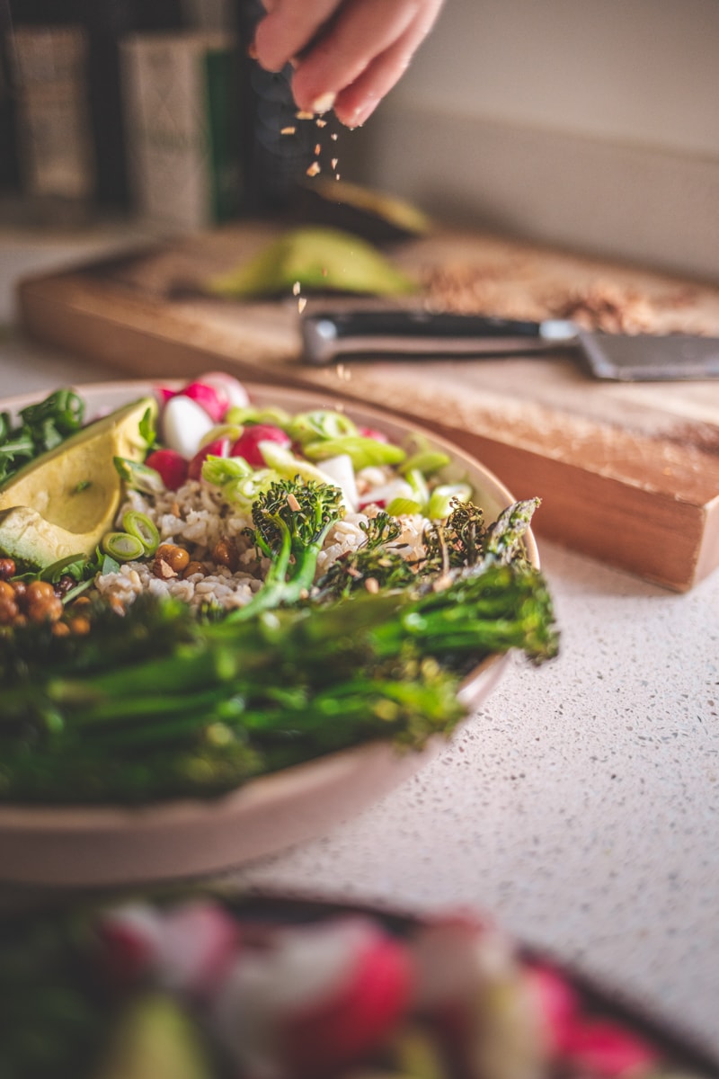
<question>how far away is the black knife handle from the camera in this shot</question>
<answer>Along the camera's viewing axis, the black knife handle is 26.1 inches out.</answer>
<question>How far is the broccoli floret located at (x=290, y=539) beyond the sliced radish located at (x=196, y=948) as seen from the camera?</question>
<answer>Depth-wise, the broccoli floret located at (x=290, y=539) exceeds the sliced radish located at (x=196, y=948) by 5.1 inches.</answer>
<question>Along the viewing direction, how far away is the green avocado wedge located at (x=314, y=266)?</question>
<answer>The z-distance from the camera to the green avocado wedge located at (x=314, y=266) is 29.5 inches.</answer>
<question>Q: distance between the green avocado wedge located at (x=314, y=266) and the sliced radish located at (x=196, y=948)?</question>
<answer>The straight-line distance between the green avocado wedge located at (x=314, y=266) and the sliced radish located at (x=196, y=948) is 17.7 inches.</answer>
<question>Give the 3D distance separating the broccoli floret located at (x=290, y=539) and the black knife handle located at (x=412, y=334).</question>
<answer>The Euclidean distance from the broccoli floret located at (x=290, y=539) to the black knife handle located at (x=412, y=334) measures 7.6 inches.</answer>
<question>what is distance of pixel (x=596, y=439) to the camera</question>
<answer>In this image, the depth of pixel (x=596, y=439) is roughly 23.4 inches.</answer>
<question>What depth does the camera see pixel (x=625, y=410) at?</question>
<answer>Pixel (x=625, y=410) has a depth from the camera of 24.4 inches.</answer>
<question>Distance of pixel (x=474, y=90) relative to pixel (x=625, y=410)?</question>
<answer>distance from pixel (x=625, y=410) to pixel (x=474, y=90) is roughly 12.1 inches</answer>
